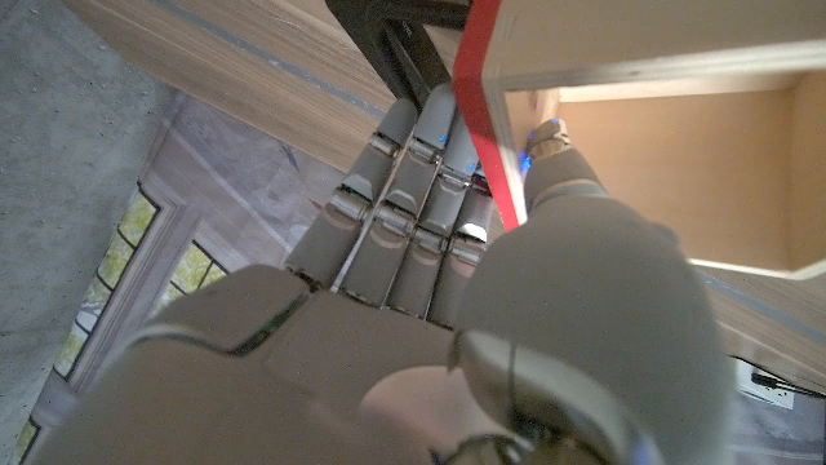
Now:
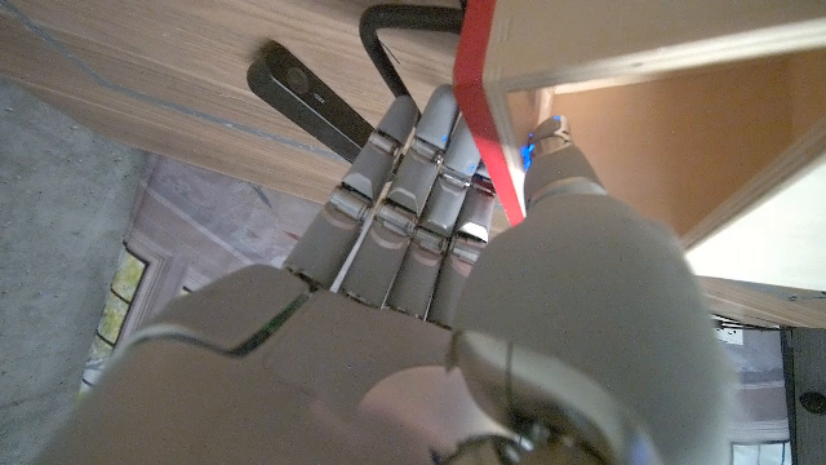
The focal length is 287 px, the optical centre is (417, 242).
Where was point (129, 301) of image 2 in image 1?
[135, 246]
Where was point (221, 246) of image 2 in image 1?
[239, 203]
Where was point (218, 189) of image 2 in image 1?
[245, 142]
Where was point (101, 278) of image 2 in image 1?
[109, 217]
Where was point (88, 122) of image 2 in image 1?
[117, 43]
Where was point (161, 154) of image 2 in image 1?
[190, 94]
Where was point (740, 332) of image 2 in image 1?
[791, 395]
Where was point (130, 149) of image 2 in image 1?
[158, 83]
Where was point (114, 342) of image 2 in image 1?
[113, 288]
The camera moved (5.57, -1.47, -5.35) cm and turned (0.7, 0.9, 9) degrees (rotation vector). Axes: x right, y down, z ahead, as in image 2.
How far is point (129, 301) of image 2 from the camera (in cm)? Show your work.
In image 1: (135, 246)
Lens distortion: small
Corrected for the turn = (135, 246) rotated by (-0.7, -0.9, -9) degrees = (130, 295)
Parallax in y = 295 − 301 = -6 px, too small to triangulate
Estimated depth ≈ 57.1 cm
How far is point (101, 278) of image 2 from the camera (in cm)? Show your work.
In image 1: (109, 217)
Lens distortion: small
Corrected for the turn = (109, 217) rotated by (-0.7, -0.9, -9) degrees = (99, 270)
Parallax in y = 270 − 278 = -8 px, too small to triangulate
Estimated depth ≈ 66.2 cm
